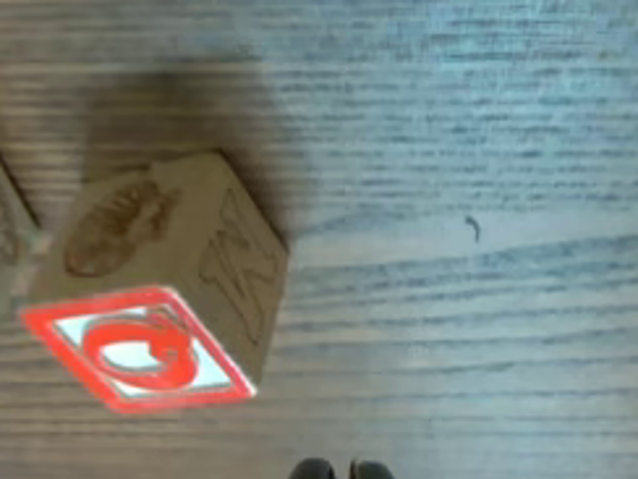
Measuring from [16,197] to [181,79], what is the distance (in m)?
0.05

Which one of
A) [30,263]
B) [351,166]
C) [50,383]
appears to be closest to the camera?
[351,166]

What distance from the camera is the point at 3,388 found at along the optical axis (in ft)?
0.71

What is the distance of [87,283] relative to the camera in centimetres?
13.1

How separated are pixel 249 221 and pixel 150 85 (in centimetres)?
2.9

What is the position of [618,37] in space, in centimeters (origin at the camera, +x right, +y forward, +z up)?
(4.2, 11.6, 2.8)

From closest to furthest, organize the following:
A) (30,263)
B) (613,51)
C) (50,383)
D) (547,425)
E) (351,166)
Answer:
(613,51), (351,166), (30,263), (547,425), (50,383)

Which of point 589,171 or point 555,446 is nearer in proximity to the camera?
point 589,171

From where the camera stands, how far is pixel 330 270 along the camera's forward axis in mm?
163

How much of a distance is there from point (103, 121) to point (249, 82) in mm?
28

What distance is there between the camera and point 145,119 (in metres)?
0.14

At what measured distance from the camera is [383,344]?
177 millimetres

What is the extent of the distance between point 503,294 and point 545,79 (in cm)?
5.0

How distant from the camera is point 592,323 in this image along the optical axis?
0.534 ft

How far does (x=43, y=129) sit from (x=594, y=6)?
0.304ft

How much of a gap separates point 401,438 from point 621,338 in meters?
0.06

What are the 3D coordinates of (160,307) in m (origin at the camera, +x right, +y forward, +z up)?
(-0.023, 0.127, -0.010)

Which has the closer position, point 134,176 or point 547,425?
point 134,176

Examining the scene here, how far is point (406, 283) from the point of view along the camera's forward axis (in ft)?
0.53

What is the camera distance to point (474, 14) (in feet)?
0.38

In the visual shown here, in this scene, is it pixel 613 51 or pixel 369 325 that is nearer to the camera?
pixel 613 51

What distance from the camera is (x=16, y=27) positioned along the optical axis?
131 mm

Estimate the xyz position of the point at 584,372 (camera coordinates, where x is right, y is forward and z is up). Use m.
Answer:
(0.055, 0.175, -0.027)
